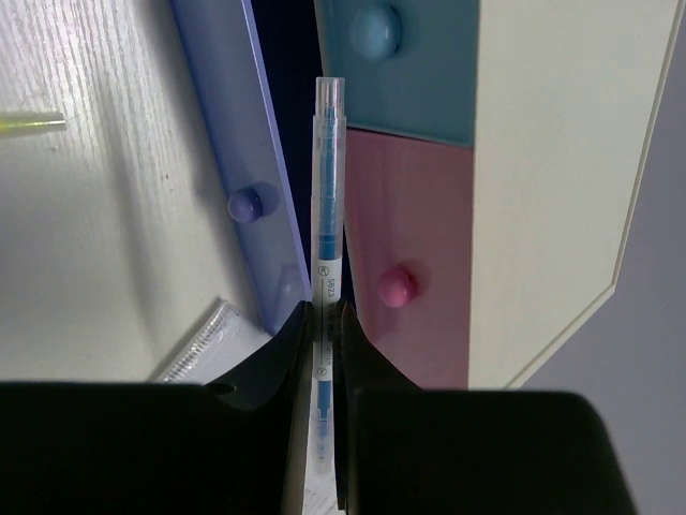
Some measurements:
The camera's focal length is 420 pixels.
Is distance camera to the point at (653,208) smaller than 0.93 meters?
yep

What's the distance from my viewpoint to the point at (466,376)?
0.200 meters, roughly.

Depth to the point at (476,264), please.
0.168 meters.

